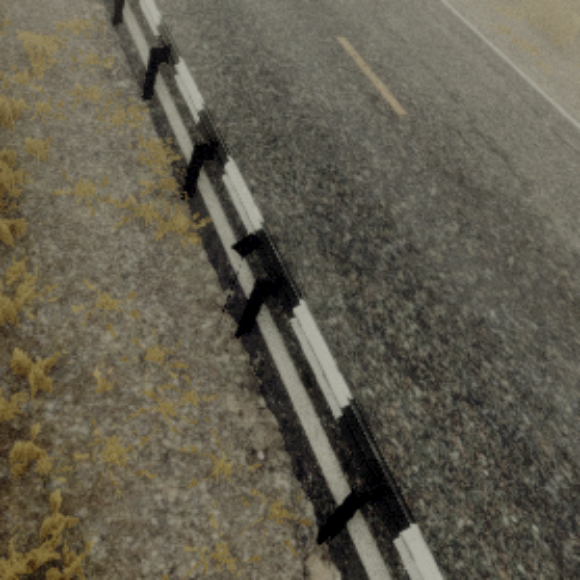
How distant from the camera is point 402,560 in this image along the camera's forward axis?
538 cm

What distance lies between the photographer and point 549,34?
14.6 metres

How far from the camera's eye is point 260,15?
36.2ft

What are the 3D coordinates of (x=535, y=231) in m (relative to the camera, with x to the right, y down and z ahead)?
(3.22, -0.86, 9.20)

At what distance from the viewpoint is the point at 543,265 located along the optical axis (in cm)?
879

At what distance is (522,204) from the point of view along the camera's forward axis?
375 inches

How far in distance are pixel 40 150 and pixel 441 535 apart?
5.81 m

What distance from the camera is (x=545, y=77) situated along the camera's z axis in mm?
13102

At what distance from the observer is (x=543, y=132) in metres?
11.2

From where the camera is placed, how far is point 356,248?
8.03 meters

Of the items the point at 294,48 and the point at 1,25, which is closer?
the point at 1,25

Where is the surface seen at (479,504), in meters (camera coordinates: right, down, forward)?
(1.61, 1.79, 6.44)

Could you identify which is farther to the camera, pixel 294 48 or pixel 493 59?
pixel 493 59

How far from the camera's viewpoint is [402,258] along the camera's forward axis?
8125 mm

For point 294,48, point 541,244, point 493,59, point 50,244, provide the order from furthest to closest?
point 493,59, point 294,48, point 541,244, point 50,244

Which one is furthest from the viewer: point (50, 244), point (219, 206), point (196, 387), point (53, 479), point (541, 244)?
point (541, 244)

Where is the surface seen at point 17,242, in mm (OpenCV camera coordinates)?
(-2930, -535, 6889)

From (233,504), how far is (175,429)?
78 centimetres

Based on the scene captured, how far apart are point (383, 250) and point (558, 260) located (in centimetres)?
244

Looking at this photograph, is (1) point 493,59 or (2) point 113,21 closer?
(2) point 113,21

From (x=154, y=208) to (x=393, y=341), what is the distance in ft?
10.2

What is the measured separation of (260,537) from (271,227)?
134 inches

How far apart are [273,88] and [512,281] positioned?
170 inches
